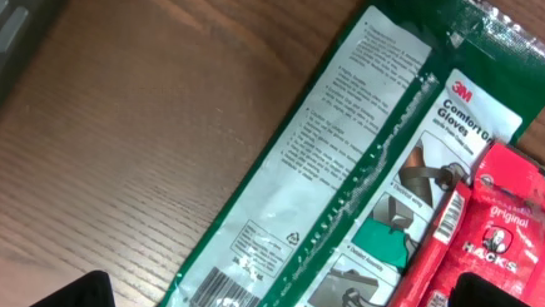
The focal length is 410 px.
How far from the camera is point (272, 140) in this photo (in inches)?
10.63

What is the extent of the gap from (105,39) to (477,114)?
0.247 metres

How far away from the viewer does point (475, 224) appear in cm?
25.2

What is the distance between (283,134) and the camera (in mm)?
259

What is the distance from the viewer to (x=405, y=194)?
25.7 centimetres

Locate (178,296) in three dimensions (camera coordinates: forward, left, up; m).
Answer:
(0.261, 0.060, -0.091)

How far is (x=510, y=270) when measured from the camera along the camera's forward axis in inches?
9.73

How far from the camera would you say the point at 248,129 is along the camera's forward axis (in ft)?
0.893

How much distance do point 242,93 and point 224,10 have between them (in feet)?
0.182

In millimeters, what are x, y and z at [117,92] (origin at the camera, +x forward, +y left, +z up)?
(266, 101, 40)

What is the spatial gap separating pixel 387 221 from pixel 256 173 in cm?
8.9

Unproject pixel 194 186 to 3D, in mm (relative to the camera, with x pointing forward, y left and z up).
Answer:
(272, 52, -22)

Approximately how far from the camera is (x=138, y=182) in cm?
27.0

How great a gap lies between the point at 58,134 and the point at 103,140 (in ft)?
0.096

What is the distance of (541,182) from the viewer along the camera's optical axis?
0.868ft

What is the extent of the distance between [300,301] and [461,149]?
14.2cm

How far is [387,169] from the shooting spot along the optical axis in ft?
0.844

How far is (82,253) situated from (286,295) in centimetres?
13.7
